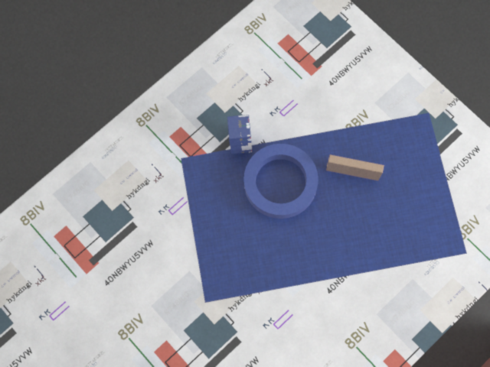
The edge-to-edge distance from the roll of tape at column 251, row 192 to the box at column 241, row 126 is 1.1 cm.
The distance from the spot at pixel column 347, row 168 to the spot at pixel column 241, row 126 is 17.0 cm.
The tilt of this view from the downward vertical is 16°.
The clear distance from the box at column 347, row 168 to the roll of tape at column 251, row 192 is 1.7 cm.
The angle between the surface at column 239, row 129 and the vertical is 90°.
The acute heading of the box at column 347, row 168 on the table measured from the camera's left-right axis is 12°.
